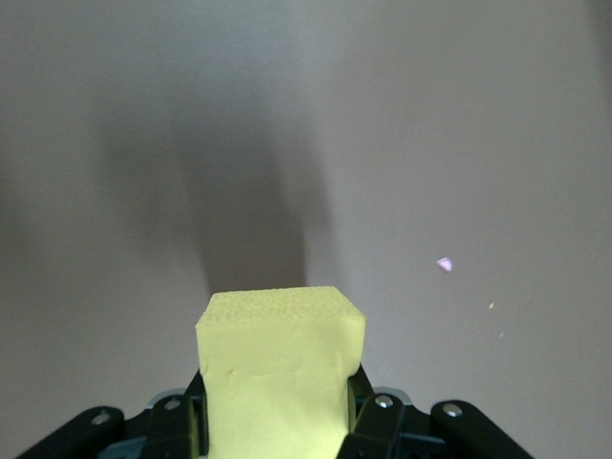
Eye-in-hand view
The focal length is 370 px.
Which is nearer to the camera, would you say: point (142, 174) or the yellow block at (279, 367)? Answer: The yellow block at (279, 367).
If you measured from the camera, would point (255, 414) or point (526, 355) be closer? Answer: The nearer one is point (255, 414).
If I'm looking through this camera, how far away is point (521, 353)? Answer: Around 261 mm.
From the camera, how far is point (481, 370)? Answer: Estimated at 259 mm.
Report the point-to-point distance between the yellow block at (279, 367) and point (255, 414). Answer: It's about 17 mm.
